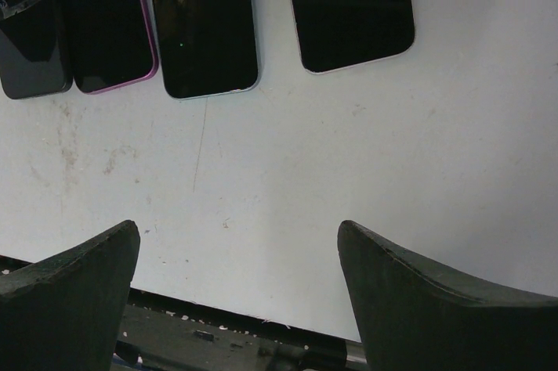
Right now, the black phone at pixel (29, 34) is 240 mm from the gripper tips.
